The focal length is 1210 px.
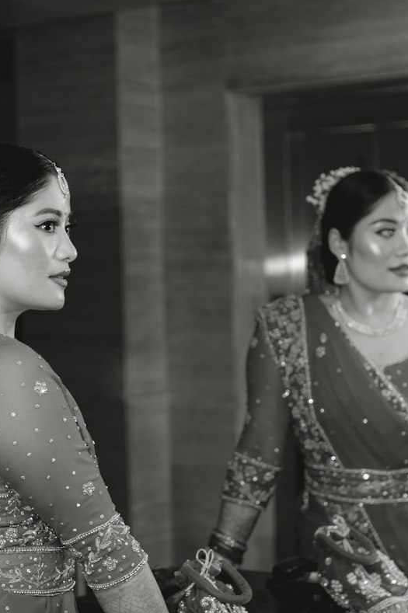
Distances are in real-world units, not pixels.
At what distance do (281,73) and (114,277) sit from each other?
537 millimetres

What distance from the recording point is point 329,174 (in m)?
2.24

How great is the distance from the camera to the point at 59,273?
1.95 metres

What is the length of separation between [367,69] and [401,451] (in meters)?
0.70

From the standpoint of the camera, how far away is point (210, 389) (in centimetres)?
240

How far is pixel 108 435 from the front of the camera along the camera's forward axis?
2.45m

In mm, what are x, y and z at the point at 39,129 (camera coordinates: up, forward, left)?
(363, 2470, 337)

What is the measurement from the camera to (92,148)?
2.45m

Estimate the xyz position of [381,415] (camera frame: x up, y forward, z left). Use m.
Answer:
(-0.20, 2.27, -0.33)

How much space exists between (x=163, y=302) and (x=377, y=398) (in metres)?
0.47

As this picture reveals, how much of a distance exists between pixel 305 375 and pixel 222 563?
1.69 feet

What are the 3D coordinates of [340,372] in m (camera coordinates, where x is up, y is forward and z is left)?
(-0.13, 2.34, -0.26)

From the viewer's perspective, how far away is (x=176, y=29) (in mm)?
2379

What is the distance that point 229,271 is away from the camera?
235cm

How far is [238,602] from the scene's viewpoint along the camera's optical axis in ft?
6.27

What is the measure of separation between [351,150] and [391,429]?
1.71 feet

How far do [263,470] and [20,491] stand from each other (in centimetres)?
70

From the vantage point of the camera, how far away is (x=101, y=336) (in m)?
2.48
